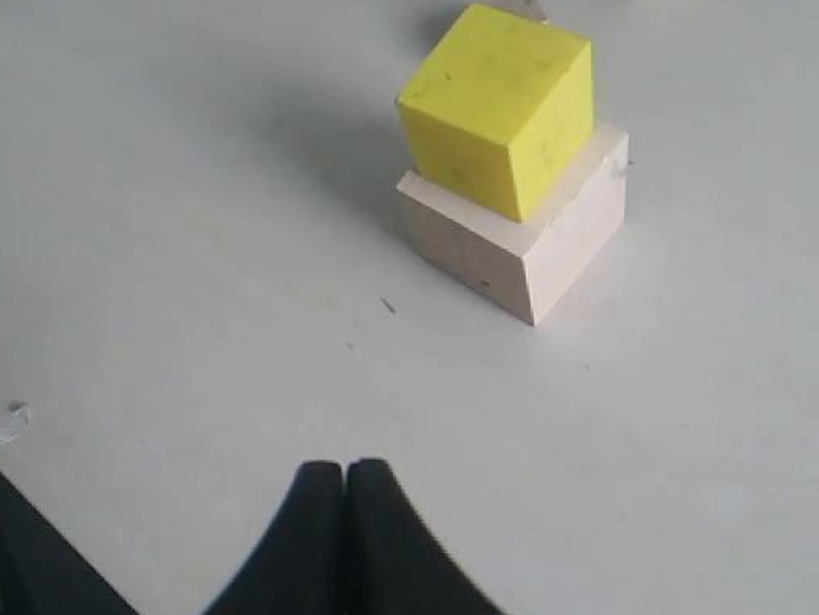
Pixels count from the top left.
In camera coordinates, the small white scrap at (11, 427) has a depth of 50 centimeters.
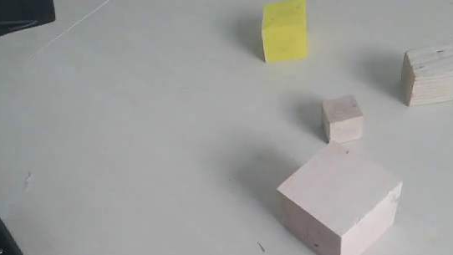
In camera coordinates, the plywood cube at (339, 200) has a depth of 38 centimeters.
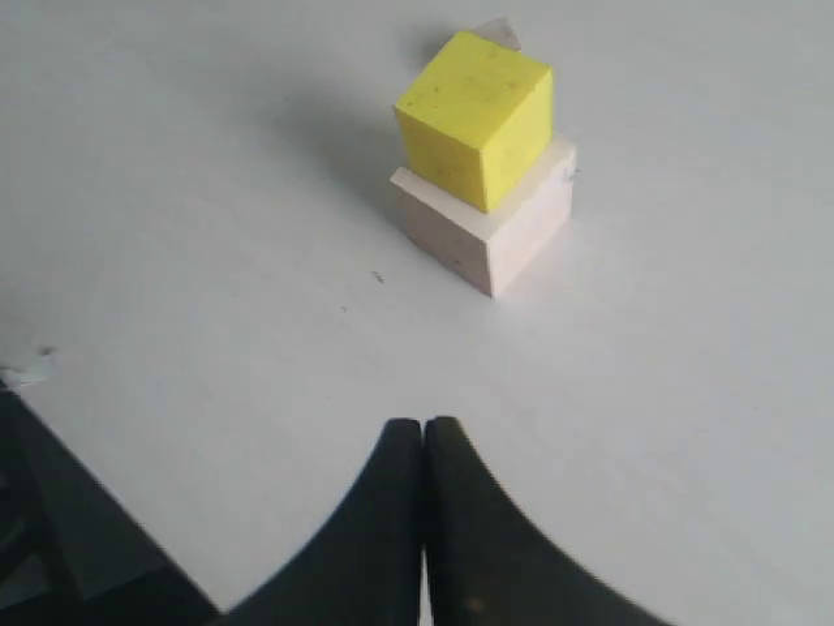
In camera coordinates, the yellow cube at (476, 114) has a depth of 32 centimeters.
